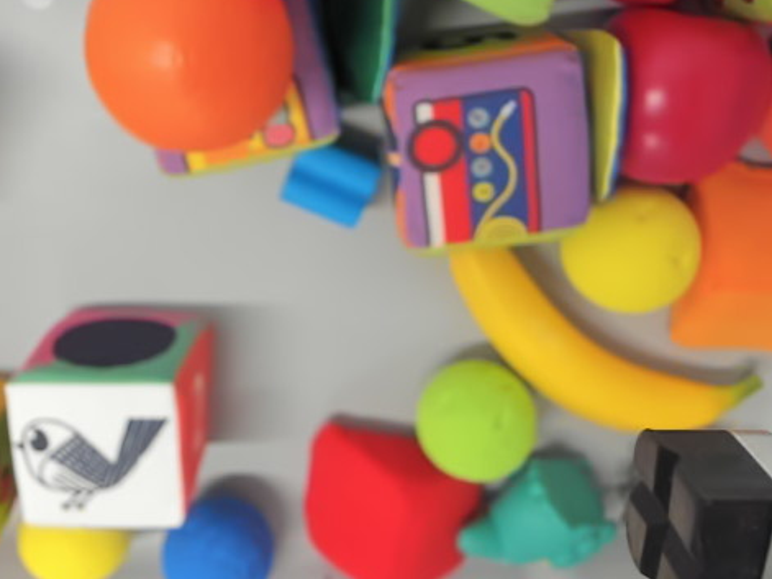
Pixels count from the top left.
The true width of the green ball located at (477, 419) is 6 centimetres.
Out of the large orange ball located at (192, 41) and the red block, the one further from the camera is the red block.
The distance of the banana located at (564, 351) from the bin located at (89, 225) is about 25 centimetres.
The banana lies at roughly 42 centimetres from the camera.
